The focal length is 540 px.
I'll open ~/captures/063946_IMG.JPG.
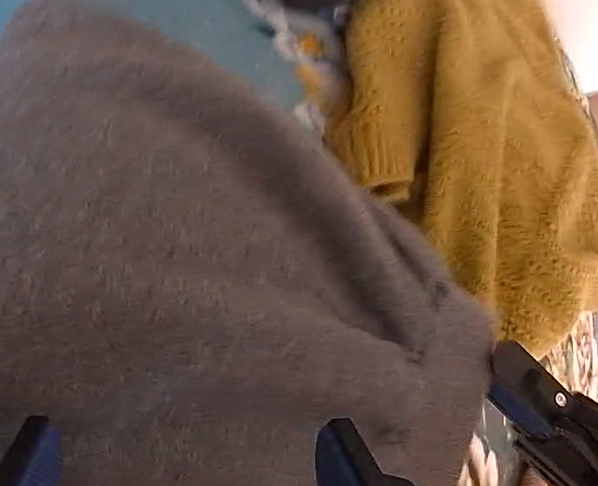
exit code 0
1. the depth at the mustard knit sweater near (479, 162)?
286 millimetres
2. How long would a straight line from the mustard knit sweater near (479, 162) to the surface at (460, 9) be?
114 millimetres
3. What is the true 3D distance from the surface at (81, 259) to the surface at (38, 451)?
51 millimetres
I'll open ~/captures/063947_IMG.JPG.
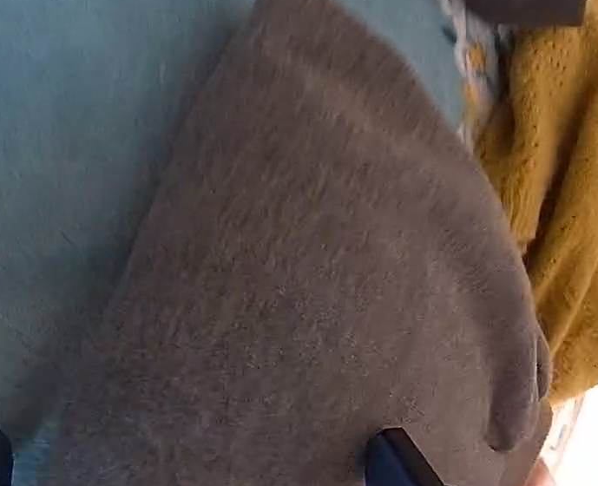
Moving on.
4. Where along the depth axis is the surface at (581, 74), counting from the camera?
328 millimetres
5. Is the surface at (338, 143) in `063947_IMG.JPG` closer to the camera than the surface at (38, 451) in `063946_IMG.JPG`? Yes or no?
no
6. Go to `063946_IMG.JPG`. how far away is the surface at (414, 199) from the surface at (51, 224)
211 millimetres
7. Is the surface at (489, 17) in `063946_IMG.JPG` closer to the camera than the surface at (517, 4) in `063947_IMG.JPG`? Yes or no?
no
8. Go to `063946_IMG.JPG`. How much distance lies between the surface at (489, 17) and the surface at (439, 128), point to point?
122 millimetres
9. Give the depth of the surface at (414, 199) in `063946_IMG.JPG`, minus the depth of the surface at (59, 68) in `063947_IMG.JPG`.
190 millimetres
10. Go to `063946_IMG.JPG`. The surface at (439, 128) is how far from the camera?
292 millimetres
